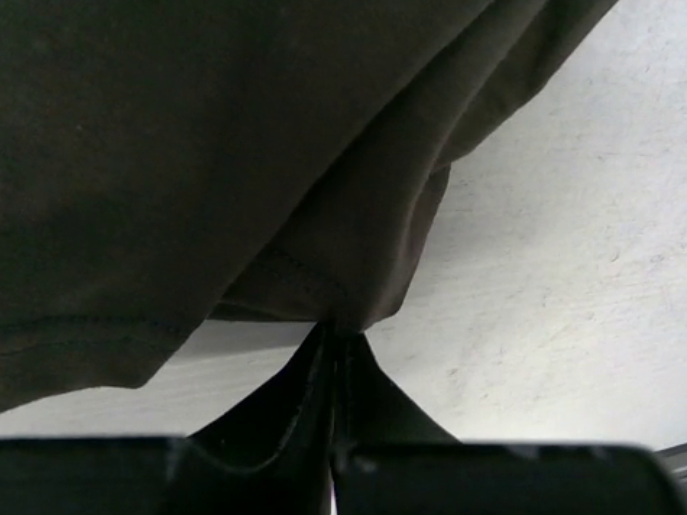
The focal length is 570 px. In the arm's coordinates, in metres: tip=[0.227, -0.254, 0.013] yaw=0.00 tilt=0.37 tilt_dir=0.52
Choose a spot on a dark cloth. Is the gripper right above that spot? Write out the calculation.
Dark cloth: at (178, 117)
Spot straight below the gripper: (341, 330)
Offset right in the picture ≈ -0.028 m
Offset up in the picture ≈ 0.070 m
Picture right, in the arm's axes = (cos(yaw), sin(yaw)) = (cos(0.00), sin(0.00)) = (1.000, 0.000)
Picture up, in the arm's axes = (-sin(yaw), cos(yaw)) = (0.000, 1.000)
Move = offset right × picture right + offset up × picture up = -0.028 × (1.000, 0.000) + 0.070 × (0.000, 1.000) = (-0.028, 0.070) m
Goal = tip + move = (0.227, -0.254) + (-0.028, 0.070) = (0.199, -0.184) m
Length of the move = √((-0.028)² + 0.070²) = 0.075 m
Lined up (within 0.02 m)? 0.075 ≥ 0.02, so no
